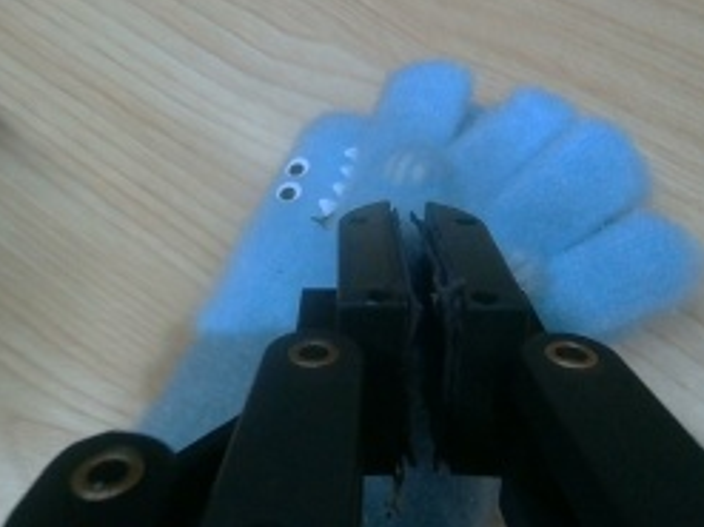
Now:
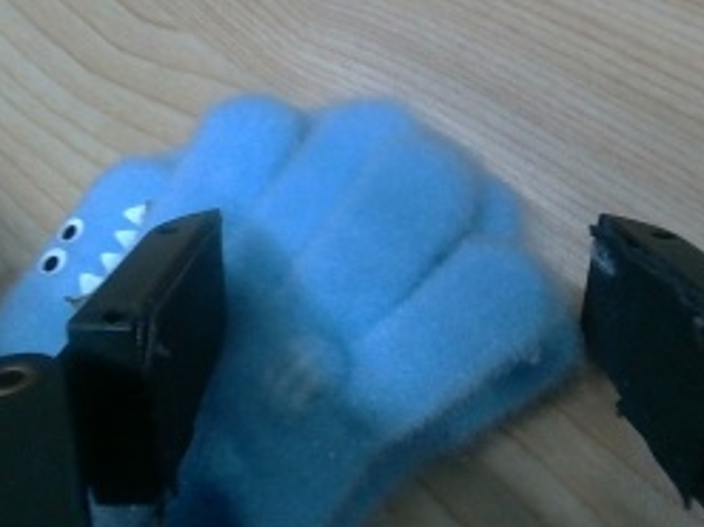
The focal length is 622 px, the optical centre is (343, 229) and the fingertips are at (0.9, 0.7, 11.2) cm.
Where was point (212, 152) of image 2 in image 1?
[404, 103]
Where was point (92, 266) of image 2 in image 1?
[327, 194]
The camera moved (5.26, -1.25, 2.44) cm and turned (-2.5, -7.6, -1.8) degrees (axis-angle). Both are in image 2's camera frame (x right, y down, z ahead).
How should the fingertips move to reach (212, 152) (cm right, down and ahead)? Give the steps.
In image 1: (404, 103)
Lens distortion: small
With the camera's turn undone = (404, 103) rotated by (2.5, 7.6, 1.8) degrees = (494, 75)
Disparity in x = 494 − 212 = 282 px
Pixels from centre = 494 − 343 = 151 px
Depth = (focal length × move right − pixels from centre × move ahead) ÷ disparity = (622 × 5.26 − 151 × 2.44) ÷ 282 = (3271.72 − 368.44) ÷ 282 = 2903.28 ÷ 282 = 10.3 cm
Right of the camera = (x − centre x) × depth ÷ focal length = (212 − 343) × 10.3 ÷ 622 = -2.2 cm
Down from the camera = (y − centre y) × depth ÷ focal length = (152 − 229) × 10.3 ÷ 622 = -1.3 cm
Offset = (right, down, depth) − fingertips = (-2.2, -1.3, 10.3) − (0.9, 0.7, 11.2) = (-3.1, -2.0, -0.9) cm
Between the fingers? no
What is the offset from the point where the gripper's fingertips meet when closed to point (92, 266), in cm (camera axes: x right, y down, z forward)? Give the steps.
In image 1: (327, 194)
Lens distortion: small
With the camera's turn undone = (327, 194) rotated by (2.5, 7.6, 1.8) degrees = (411, 167)
Disparity in x = 411 − 92 = 319 px
Pixels from centre = 411 − 343 = 68 px
Depth = (focal length × move right − pixels from centre × move ahead) ÷ disparity = (622 × 5.26 − 68 × 2.44) ÷ 319 = (3271.72 − 165.92) ÷ 319 = 3105.8 ÷ 319 = 9.7 cm
Right of the camera = (x − centre x) × depth ÷ focal length = (92 − 343) × 9.7 ÷ 622 = -3.9 cm
Down from the camera = (y − centre y) × depth ÷ focal length = (266 − 229) × 9.7 ÷ 622 = 0.6 cm
Offset = (right, down, depth) − fingertips = (-3.9, 0.6, 9.7) − (0.9, 0.7, 11.2) = (-4.8, -0.1, -1.5) cm
Between the fingers? maybe
